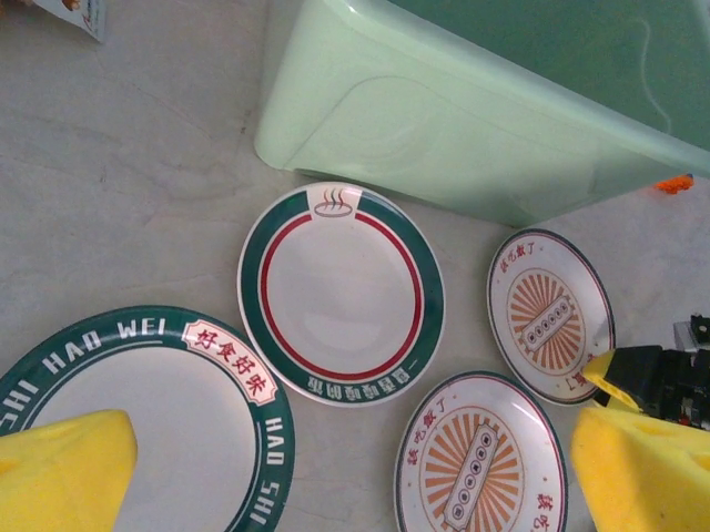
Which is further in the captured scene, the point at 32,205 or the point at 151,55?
the point at 151,55

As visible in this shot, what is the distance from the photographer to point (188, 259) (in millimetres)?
315

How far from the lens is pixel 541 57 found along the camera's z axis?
49.0 cm

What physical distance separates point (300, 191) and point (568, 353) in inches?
12.85

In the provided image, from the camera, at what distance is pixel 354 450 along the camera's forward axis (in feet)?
1.086

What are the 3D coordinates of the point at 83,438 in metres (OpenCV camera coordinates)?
(-0.047, 0.030, 0.077)

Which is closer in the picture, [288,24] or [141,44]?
[288,24]

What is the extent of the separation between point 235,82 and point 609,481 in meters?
0.380

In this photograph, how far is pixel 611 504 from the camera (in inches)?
3.16

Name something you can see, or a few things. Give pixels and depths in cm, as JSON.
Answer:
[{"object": "green-banded HAO WEI plate", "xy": [165, 400], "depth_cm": 28.3}]

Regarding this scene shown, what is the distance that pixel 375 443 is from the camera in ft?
1.115

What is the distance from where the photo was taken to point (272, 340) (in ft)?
1.034

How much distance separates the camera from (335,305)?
35.6 centimetres

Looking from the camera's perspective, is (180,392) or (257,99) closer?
(180,392)

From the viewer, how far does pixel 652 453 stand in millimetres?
69

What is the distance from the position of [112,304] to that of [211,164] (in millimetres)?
129

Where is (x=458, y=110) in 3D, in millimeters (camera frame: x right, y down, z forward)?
(67, -96, 264)

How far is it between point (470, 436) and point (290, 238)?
22.9 cm
